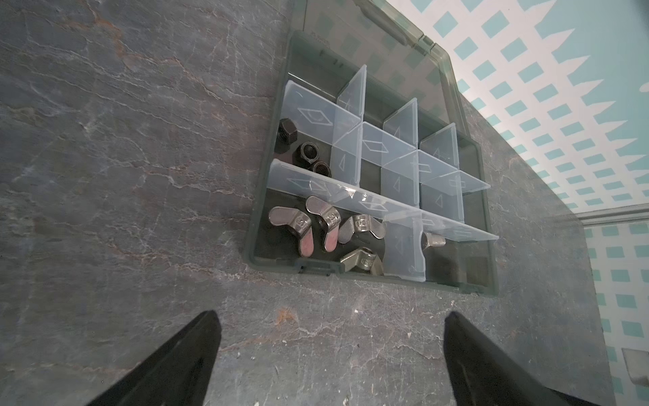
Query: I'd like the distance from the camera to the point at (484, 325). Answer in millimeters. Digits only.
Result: 323
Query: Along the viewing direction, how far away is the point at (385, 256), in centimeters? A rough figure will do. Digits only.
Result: 25
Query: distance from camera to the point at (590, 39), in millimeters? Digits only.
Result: 369
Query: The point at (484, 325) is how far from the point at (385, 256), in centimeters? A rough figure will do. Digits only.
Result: 21
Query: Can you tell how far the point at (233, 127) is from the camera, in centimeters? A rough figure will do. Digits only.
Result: 21
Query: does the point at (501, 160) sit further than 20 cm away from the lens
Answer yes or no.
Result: yes
